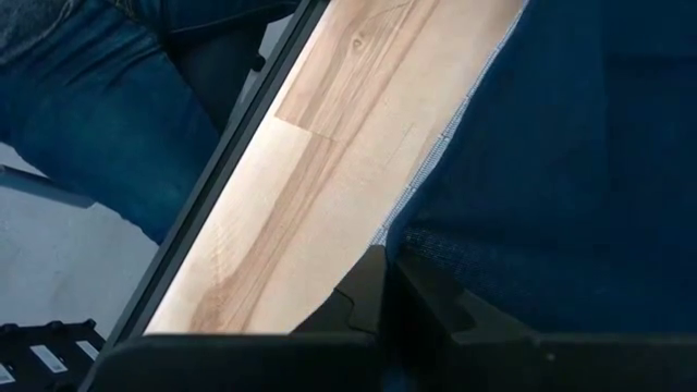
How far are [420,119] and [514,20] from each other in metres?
0.07

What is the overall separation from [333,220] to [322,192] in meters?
0.02

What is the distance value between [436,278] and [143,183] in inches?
18.90

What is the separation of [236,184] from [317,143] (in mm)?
55

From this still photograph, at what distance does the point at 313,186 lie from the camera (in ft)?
0.64

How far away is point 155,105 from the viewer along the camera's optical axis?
1.577 feet

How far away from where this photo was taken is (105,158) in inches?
18.07

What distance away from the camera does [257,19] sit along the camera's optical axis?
0.59 meters

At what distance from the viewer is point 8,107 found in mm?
480

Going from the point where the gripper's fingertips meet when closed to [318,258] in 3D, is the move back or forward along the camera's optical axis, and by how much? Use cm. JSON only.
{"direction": "forward", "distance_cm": 7.4}

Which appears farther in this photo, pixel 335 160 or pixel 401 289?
pixel 335 160

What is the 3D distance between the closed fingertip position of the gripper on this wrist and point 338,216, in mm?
79

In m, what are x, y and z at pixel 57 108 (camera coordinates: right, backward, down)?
(-0.393, -0.467, -0.120)

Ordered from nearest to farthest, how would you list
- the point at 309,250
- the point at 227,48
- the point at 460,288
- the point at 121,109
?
the point at 460,288 → the point at 309,250 → the point at 121,109 → the point at 227,48

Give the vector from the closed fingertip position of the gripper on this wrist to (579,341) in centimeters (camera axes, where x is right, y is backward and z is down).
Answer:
(1.2, 7.5, -0.5)

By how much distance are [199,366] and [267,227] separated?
0.543ft

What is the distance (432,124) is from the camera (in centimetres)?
18.4

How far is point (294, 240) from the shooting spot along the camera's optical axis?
0.19 metres

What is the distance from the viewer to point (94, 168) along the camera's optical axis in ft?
1.52

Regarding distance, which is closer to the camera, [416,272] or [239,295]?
[416,272]

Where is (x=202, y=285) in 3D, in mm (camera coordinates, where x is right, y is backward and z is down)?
(-84, -199, 50)

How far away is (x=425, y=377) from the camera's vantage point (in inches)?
2.79

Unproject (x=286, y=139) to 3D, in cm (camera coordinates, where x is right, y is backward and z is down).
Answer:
(-3.7, -20.8, -3.4)

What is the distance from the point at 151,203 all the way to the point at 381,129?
39.1cm

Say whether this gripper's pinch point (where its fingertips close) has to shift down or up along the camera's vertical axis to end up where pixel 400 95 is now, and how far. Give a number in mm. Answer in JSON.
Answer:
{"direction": "up", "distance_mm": 75}

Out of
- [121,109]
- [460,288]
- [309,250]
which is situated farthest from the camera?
[121,109]

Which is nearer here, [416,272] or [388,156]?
[416,272]
